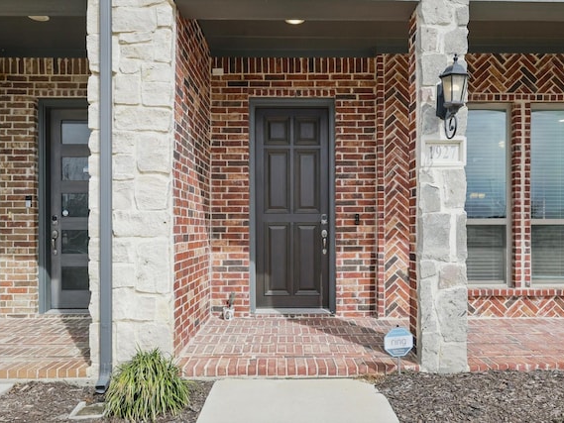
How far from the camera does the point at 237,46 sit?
14.0ft

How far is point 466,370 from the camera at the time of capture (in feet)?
9.57

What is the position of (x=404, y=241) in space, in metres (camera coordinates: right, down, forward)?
(1.32, 0.32, 4.31)

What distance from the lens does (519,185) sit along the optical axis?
4.29 meters

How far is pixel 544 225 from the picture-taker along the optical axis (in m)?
4.42

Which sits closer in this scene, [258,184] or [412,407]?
[412,407]

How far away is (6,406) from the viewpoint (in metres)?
2.61

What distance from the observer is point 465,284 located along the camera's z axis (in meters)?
2.93

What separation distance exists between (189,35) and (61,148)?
2114 millimetres

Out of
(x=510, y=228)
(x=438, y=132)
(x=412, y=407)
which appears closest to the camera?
(x=412, y=407)

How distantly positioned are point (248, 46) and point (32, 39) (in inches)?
85.6

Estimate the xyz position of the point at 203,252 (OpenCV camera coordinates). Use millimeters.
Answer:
(-781, 407, 4069)

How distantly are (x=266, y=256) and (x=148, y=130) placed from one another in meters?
2.05

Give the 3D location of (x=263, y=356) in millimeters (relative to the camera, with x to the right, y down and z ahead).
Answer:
(-145, 1123, 3144)

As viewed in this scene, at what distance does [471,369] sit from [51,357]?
3.17 meters

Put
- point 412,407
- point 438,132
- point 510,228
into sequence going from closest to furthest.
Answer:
1. point 412,407
2. point 438,132
3. point 510,228

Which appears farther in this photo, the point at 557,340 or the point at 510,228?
the point at 510,228

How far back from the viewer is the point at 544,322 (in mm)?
4037

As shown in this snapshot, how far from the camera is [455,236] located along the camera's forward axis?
2933 mm

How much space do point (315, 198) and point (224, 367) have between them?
2.13 m

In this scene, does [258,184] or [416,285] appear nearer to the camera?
[416,285]

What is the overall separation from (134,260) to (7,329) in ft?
6.88

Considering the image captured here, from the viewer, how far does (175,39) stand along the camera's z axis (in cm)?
305
